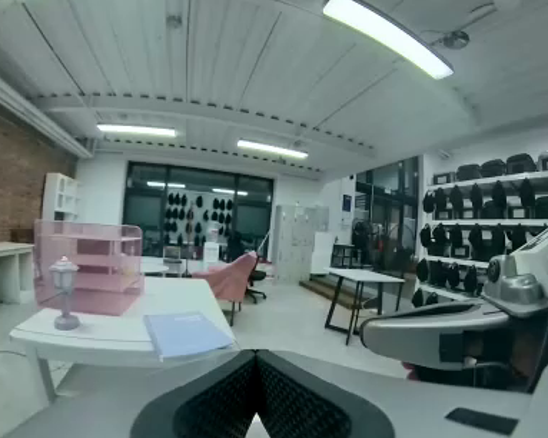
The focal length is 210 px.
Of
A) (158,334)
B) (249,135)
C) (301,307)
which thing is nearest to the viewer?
(158,334)

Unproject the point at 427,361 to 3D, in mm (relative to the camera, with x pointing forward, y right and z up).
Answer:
(109, 102, -89)

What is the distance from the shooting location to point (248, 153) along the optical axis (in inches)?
191.25

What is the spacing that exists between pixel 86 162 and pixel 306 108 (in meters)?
4.666

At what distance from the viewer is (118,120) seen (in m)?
3.135

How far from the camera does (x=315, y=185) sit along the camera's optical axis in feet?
18.106

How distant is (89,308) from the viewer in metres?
0.501

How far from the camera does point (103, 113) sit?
282.4 centimetres

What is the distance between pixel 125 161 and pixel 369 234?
6.564 metres

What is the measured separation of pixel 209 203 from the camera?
4.857 metres

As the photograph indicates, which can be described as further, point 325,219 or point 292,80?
point 325,219

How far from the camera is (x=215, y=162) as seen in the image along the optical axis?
4.773m

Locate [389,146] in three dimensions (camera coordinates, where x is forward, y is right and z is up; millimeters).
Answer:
(3808, 2163, 1372)

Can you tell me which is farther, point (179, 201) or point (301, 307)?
point (179, 201)

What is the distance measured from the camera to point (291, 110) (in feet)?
10.102

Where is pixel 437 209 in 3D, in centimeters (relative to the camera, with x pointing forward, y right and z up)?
(236.1, 198.8, 15.4)

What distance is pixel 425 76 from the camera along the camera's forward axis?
196.4 centimetres

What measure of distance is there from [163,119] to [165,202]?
1893mm

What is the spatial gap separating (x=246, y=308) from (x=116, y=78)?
3636 millimetres

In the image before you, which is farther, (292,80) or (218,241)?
(218,241)

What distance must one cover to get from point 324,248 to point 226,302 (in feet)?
9.131

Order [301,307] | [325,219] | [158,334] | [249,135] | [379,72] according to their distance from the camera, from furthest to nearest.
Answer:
[325,219], [249,135], [301,307], [379,72], [158,334]

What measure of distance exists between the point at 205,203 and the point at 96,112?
285.7cm
